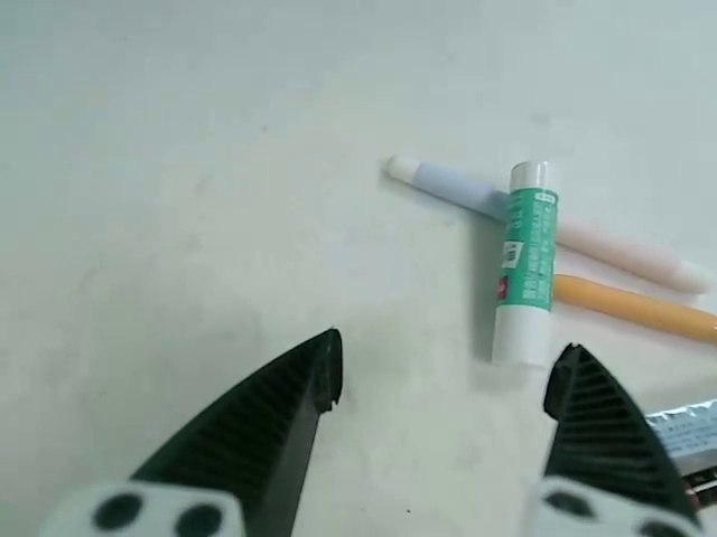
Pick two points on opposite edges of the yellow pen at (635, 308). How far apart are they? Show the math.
Physical size ~ 1.2 cm
Endpoints: (632, 321), (639, 294)
Size in the image = sqrt((639 - 632)**2 + (321 - 294)**2) = 28 px
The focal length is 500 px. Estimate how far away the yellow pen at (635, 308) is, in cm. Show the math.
Depth = focal length * physical size / size in the image = 500 * 1.2 / 28 = 21.4 cm
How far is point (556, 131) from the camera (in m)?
0.261
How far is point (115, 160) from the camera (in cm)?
25.6
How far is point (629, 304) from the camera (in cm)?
20.8
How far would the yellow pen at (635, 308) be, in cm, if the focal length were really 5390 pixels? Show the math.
Depth = focal length * physical size / size in the image = 5390 * 1.2 / 28 = 231.0 cm
